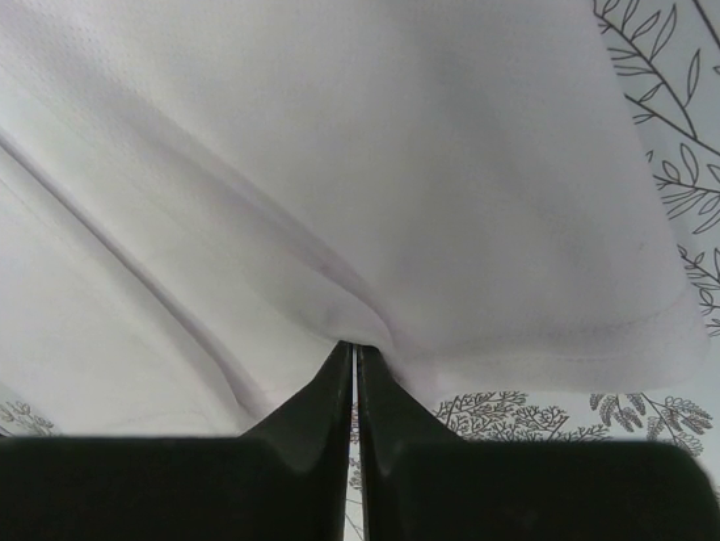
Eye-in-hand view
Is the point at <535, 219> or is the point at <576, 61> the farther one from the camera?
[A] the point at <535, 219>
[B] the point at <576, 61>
A
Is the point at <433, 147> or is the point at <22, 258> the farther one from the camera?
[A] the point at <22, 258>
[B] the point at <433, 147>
A
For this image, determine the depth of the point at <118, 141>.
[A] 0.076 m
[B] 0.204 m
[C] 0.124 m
C
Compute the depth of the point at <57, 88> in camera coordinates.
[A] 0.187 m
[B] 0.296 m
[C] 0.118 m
C
